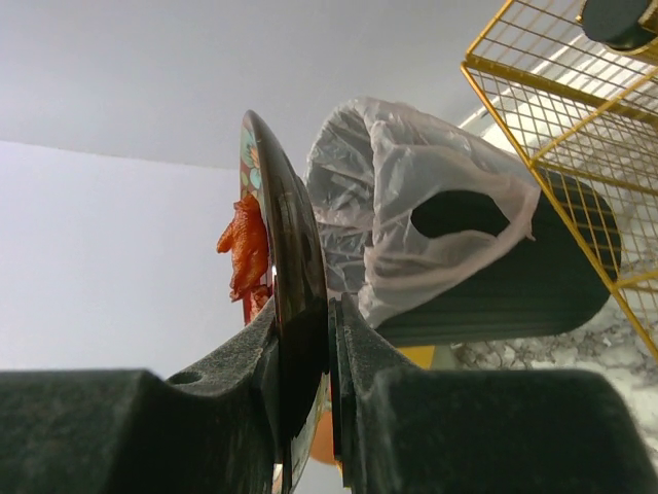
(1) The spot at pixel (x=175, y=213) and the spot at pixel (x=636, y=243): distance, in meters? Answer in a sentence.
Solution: Measured in 3D, the distance from the spot at pixel (x=175, y=213) to the spot at pixel (x=636, y=243) is 0.718 meters.
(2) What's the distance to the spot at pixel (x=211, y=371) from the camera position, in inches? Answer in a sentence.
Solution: Measured from the camera, the spot at pixel (x=211, y=371) is 3.1 inches away.
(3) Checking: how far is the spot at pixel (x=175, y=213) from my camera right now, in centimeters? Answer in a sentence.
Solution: Looking through the camera, the spot at pixel (x=175, y=213) is about 77.8 centimeters away.
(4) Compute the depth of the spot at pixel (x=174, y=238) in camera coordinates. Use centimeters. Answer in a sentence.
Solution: The spot at pixel (x=174, y=238) has a depth from the camera of 76.9 centimeters.
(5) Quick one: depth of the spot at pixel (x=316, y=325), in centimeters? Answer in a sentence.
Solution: The spot at pixel (x=316, y=325) is at a depth of 12.3 centimeters.
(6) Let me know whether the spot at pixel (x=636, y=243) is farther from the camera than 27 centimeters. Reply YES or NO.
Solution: YES
